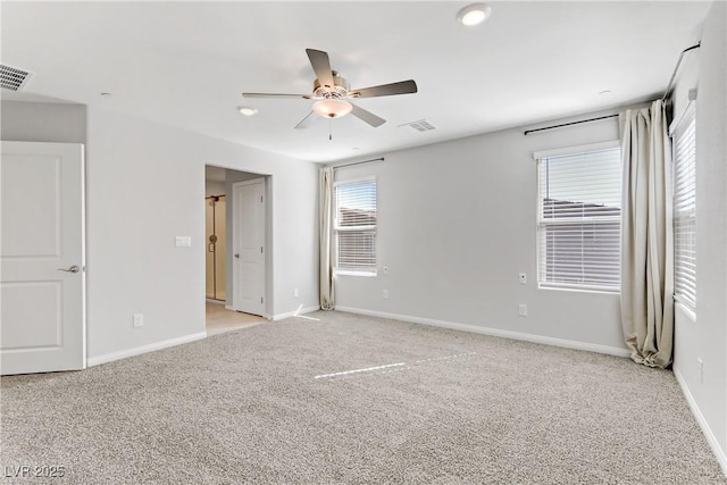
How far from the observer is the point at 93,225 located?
136 inches

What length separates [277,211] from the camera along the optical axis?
5402 millimetres

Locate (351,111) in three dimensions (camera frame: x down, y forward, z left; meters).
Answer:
(-1.05, 2.88, 0.10)

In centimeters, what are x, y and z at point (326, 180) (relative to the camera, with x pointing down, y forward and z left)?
(-104, 597, 61)

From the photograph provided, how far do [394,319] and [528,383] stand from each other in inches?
98.0

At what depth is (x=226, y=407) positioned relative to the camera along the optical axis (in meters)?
2.54

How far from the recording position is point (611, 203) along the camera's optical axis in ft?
12.0

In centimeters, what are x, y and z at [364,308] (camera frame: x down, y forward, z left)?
(104, 569, -1)

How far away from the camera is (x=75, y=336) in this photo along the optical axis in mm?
3295

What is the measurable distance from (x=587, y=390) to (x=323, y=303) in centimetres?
402

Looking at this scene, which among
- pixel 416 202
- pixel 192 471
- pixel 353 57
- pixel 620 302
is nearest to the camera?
pixel 192 471

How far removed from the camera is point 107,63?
2621 millimetres

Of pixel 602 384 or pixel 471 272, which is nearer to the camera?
pixel 602 384

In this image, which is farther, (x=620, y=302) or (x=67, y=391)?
(x=620, y=302)

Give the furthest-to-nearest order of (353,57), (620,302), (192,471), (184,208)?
(184,208) > (620,302) > (353,57) > (192,471)

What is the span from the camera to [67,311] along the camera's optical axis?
329 cm

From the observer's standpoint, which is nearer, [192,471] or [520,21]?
[192,471]

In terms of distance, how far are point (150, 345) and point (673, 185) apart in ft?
17.6

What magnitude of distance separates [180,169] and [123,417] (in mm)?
2716

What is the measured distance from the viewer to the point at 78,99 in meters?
3.27

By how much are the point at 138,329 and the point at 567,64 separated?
4650 millimetres

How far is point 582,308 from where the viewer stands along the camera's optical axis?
3.80 meters

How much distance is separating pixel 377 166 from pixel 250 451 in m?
4.29
